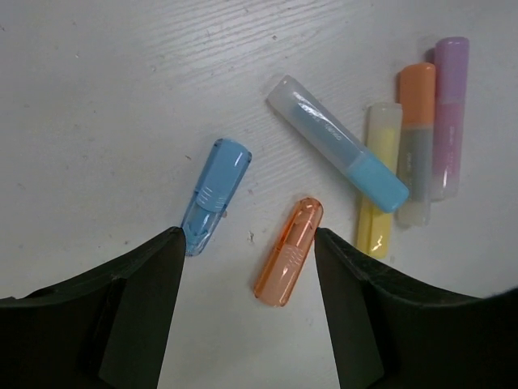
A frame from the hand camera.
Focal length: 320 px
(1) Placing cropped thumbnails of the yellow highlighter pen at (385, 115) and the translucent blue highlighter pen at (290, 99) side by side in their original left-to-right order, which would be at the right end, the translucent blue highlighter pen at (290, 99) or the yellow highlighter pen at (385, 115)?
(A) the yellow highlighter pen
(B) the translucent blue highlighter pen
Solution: A
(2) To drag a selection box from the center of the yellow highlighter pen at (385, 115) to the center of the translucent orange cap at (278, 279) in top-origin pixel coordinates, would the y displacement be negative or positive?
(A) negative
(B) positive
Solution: B
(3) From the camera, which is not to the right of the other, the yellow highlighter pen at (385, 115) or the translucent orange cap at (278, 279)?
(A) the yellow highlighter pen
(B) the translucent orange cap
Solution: B
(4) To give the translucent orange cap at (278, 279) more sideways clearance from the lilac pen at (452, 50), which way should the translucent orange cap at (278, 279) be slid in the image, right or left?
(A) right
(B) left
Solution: B
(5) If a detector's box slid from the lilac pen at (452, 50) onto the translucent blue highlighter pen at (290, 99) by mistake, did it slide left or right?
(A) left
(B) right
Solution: A
